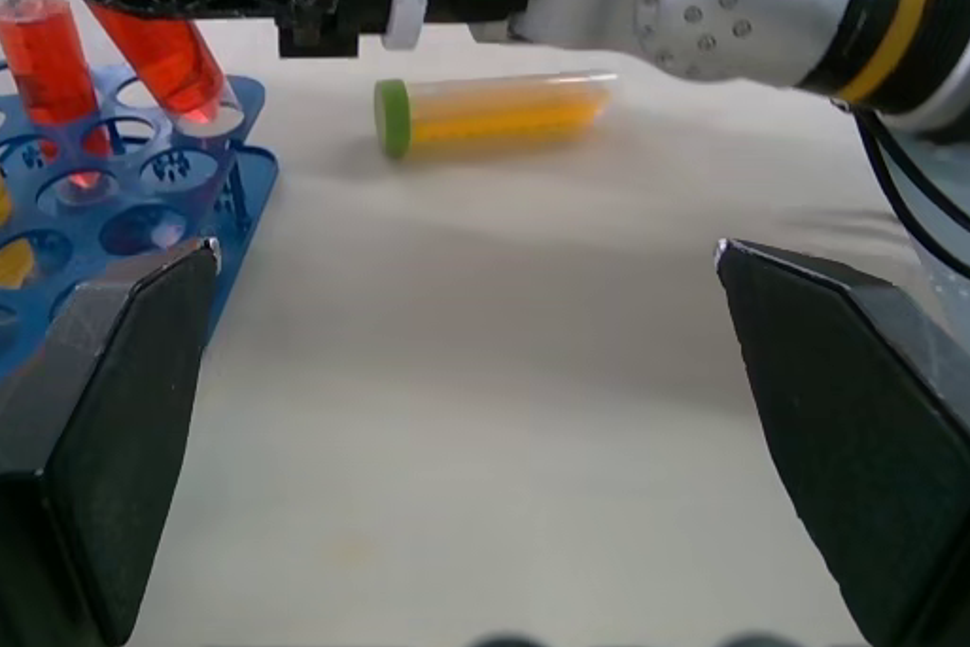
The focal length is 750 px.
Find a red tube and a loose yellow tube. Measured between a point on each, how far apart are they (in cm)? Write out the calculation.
Red tube: at (27, 33), depth ≈ 28.4 cm
Loose yellow tube: at (496, 112), depth ≈ 36.2 cm
Difference across the image ≈ 18.9 cm
Depth difference = 36.2 − 28.4 = 7.8 cm
Distance = √(difference across the image² + depth difference²) = √(18.9² + 7.8²) = 20.4 cm
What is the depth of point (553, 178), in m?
0.35
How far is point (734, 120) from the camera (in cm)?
38.3
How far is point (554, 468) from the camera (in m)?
0.23
